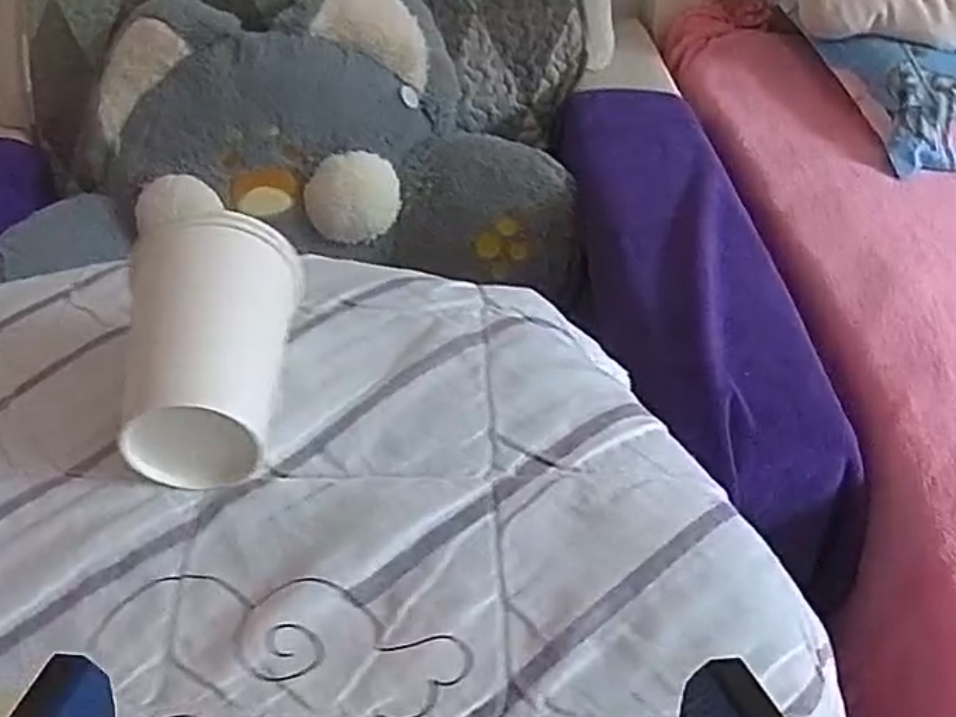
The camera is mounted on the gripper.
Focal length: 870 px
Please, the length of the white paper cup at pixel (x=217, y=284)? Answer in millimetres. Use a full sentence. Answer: From one end to the other, the white paper cup at pixel (x=217, y=284) is roughly 110 mm.
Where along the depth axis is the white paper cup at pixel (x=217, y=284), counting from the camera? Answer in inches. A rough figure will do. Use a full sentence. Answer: In this image, the depth of the white paper cup at pixel (x=217, y=284) is roughly 13 in.
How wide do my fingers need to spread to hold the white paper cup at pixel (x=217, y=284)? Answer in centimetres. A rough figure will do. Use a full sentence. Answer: The true width of the white paper cup at pixel (x=217, y=284) is 6 cm.
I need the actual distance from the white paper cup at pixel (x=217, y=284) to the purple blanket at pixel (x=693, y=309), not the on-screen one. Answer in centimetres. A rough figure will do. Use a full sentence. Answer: Measured point to point, the white paper cup at pixel (x=217, y=284) and the purple blanket at pixel (x=693, y=309) are 39 cm apart.
